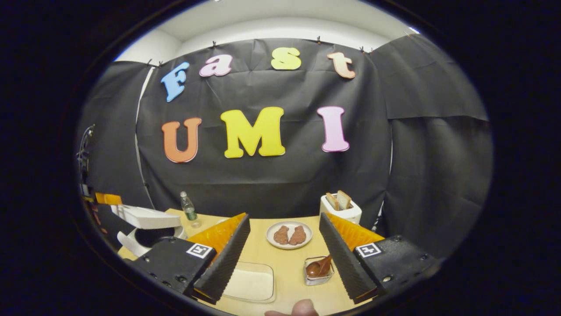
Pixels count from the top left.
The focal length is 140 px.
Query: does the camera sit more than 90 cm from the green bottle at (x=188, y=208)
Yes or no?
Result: No
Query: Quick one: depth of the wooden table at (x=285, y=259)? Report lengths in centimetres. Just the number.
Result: 39.9
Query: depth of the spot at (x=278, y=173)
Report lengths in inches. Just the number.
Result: 31.9
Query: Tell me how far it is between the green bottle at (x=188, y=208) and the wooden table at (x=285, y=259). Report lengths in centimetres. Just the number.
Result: 49.3
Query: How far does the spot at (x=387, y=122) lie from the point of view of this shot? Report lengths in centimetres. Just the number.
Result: 78.4
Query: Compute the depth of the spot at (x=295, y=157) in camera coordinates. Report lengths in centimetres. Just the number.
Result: 80.7
